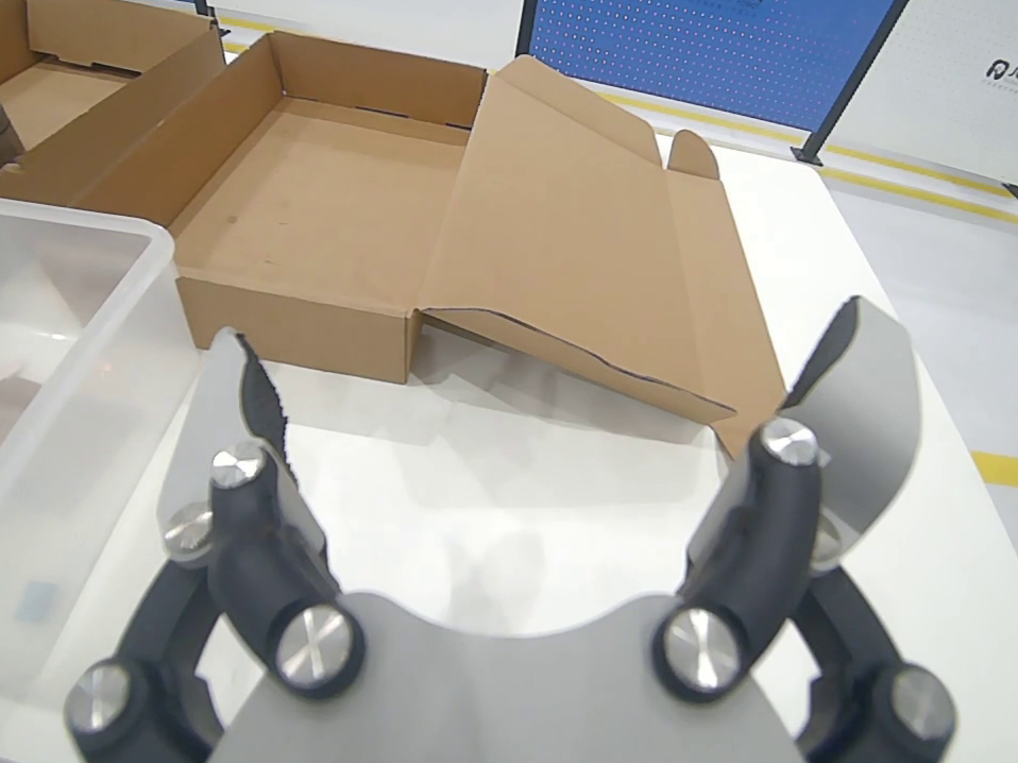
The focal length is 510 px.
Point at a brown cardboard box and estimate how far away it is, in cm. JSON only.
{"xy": [323, 188], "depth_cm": 42.9}
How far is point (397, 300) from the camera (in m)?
0.360
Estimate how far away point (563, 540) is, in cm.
27.1
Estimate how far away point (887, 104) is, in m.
2.207
